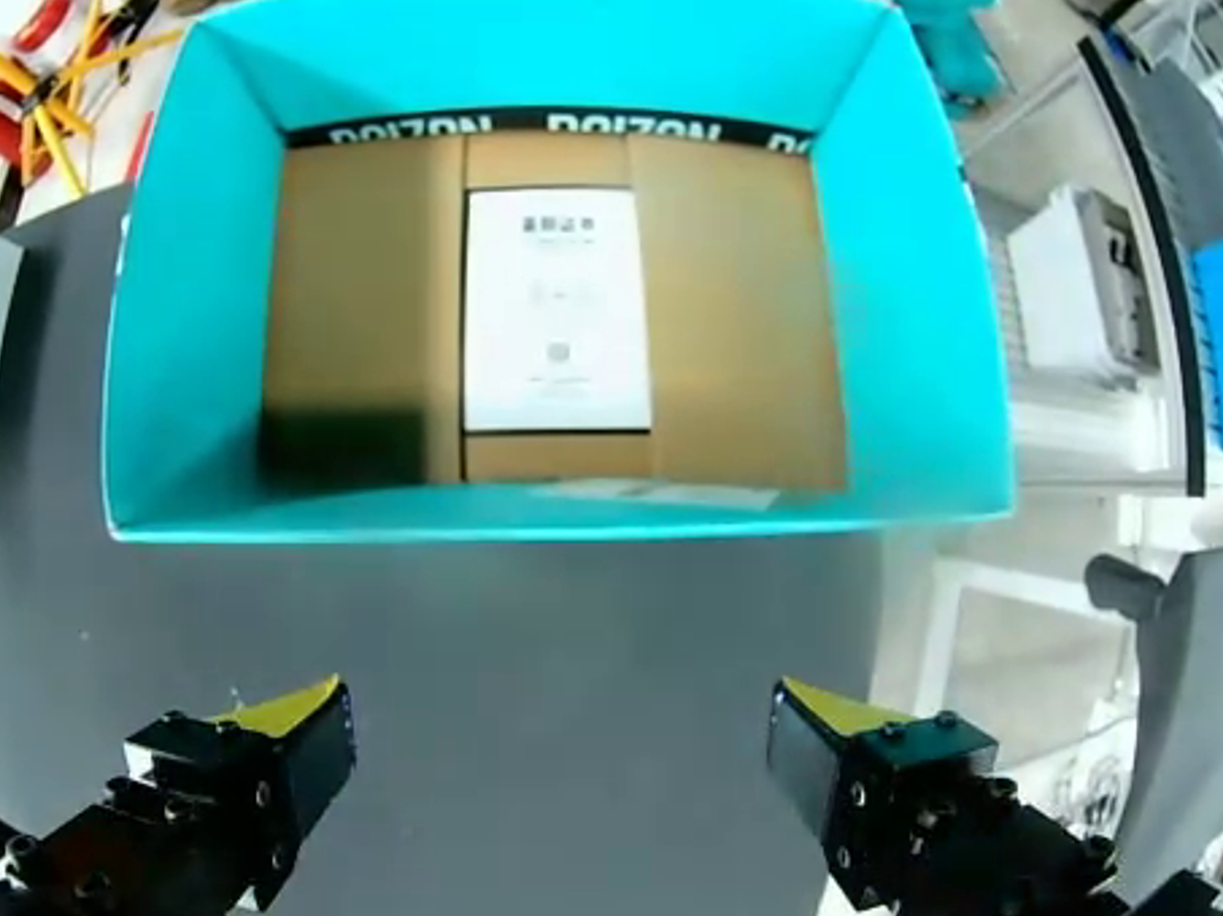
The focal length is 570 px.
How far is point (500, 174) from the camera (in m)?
0.34
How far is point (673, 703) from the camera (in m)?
0.35
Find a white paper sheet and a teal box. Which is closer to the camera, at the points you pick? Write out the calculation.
White paper sheet: pixel (554, 312), depth ~ 34.4 cm
Teal box: pixel (160, 258), depth ~ 21.4 cm
Depths: 21.4 < 34.4
Answer: teal box
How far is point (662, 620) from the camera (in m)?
0.35
